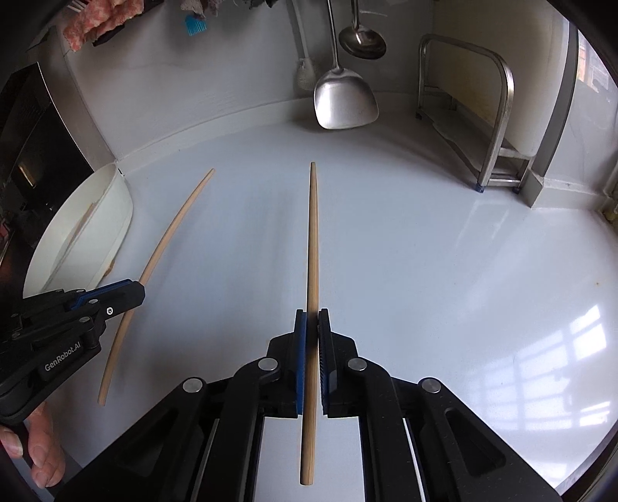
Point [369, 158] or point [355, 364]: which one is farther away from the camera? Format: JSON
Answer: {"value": "point [369, 158]"}
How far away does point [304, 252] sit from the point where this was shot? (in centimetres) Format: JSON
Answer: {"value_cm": 21.2}
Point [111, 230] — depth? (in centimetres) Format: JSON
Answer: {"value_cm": 23.2}
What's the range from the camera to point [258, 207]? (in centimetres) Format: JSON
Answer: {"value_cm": 25.4}
